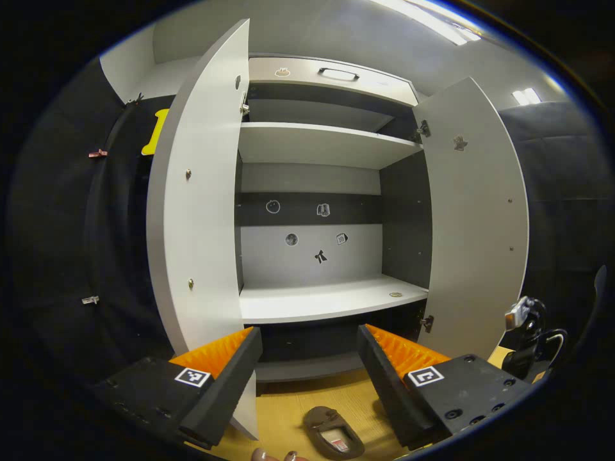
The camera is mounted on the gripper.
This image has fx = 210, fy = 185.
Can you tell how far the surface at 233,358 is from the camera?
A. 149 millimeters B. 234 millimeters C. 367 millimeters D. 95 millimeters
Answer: D. 95 millimeters
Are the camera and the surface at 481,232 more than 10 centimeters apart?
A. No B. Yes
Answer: B. Yes
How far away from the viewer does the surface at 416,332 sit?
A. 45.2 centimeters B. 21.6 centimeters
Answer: A. 45.2 centimeters
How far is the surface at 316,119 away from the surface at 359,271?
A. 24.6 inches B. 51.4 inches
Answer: A. 24.6 inches
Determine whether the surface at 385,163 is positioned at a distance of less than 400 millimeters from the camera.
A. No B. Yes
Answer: A. No
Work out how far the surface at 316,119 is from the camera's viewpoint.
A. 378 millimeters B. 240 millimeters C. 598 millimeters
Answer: C. 598 millimeters
